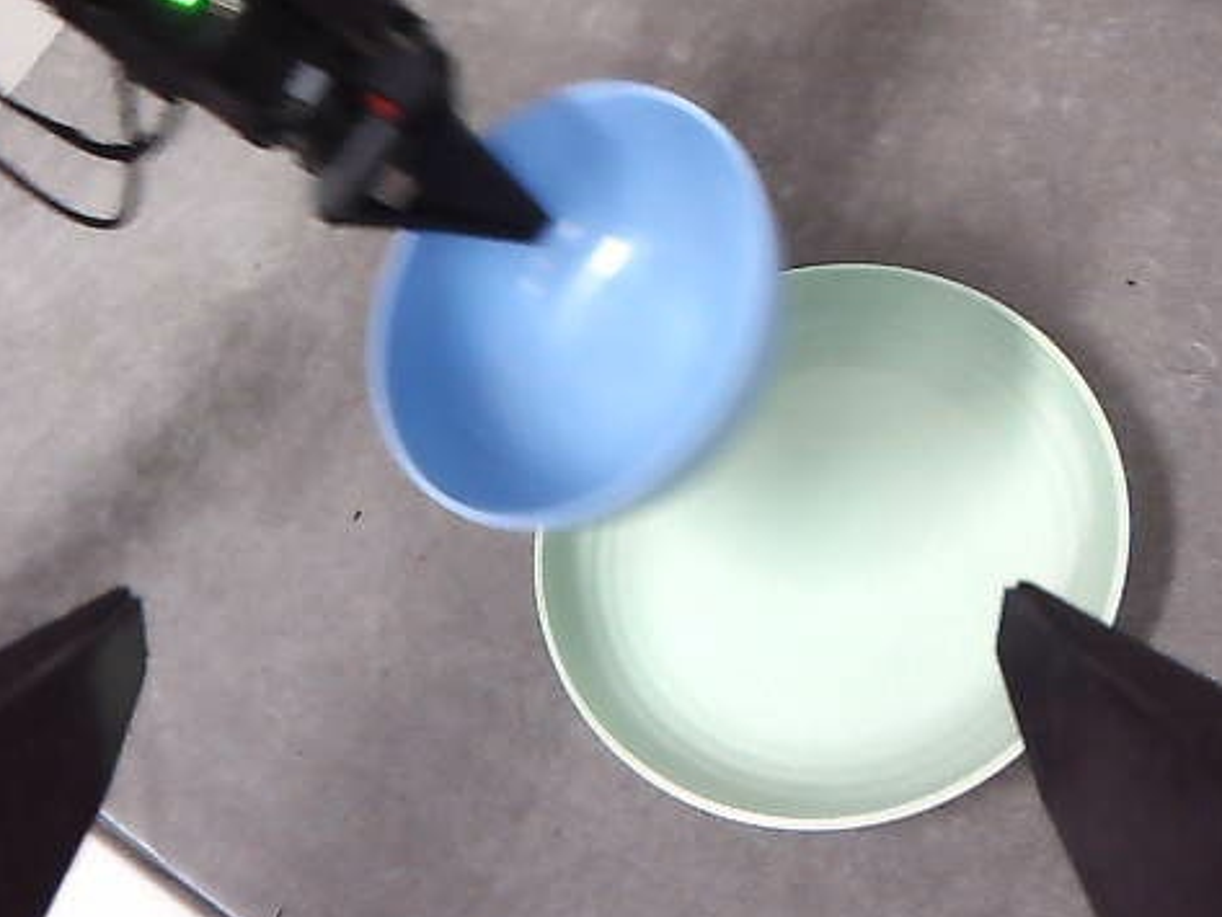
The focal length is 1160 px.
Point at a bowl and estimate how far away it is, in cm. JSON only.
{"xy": [574, 311], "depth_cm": 40.5}
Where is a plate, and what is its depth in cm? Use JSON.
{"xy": [859, 577], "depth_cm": 39.5}
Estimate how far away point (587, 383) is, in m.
0.392
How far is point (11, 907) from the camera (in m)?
0.100
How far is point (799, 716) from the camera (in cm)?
38.1
